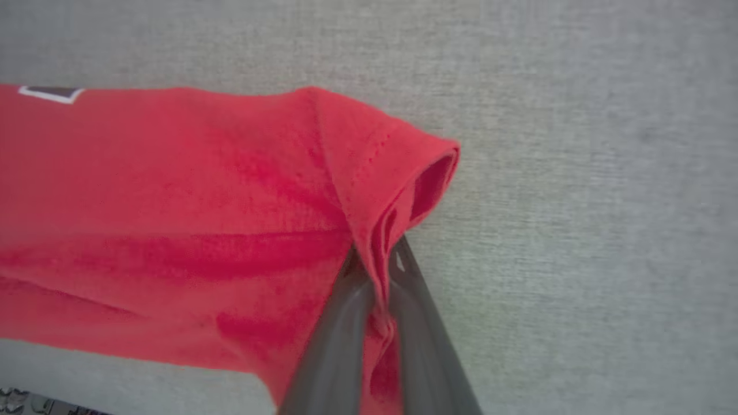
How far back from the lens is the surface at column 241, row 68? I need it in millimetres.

roughly 104 millimeters

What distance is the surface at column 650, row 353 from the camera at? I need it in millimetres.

roughly 103 millimeters

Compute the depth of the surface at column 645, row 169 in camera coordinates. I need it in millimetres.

roughly 95 millimeters

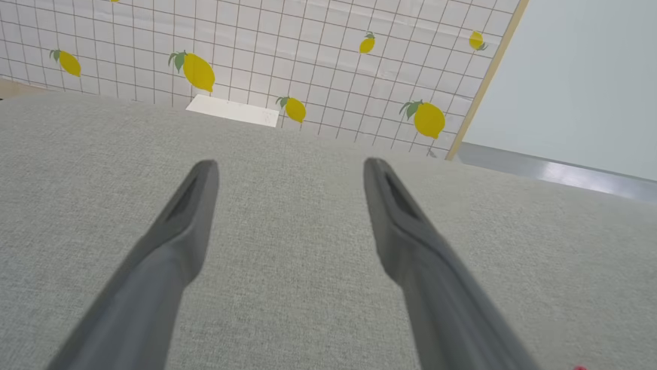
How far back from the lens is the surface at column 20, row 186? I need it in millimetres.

roughly 249 millimeters

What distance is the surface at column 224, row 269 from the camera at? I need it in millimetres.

roughly 238 millimeters

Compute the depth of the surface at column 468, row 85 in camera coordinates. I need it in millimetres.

roughly 918 millimeters

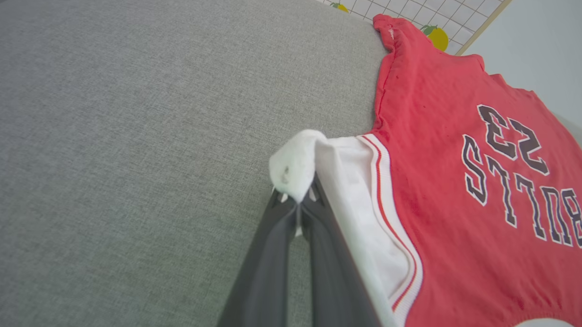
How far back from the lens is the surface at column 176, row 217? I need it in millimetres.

roughly 133 millimeters

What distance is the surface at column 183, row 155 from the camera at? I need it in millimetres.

roughly 150 millimeters

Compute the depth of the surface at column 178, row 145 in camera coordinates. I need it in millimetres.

roughly 152 millimeters

